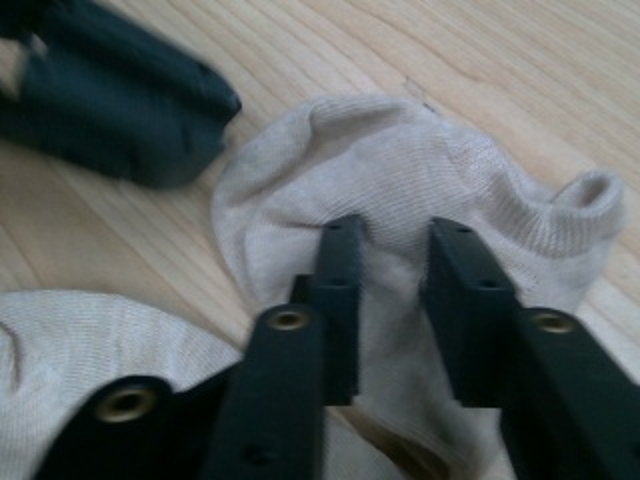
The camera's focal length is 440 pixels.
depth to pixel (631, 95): 13.5 centimetres
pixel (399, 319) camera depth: 9.4 centimetres
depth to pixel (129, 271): 11.9 centimetres
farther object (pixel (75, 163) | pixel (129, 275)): Pixel (129, 275)
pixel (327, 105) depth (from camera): 10.2 centimetres
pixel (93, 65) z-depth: 9.2 centimetres
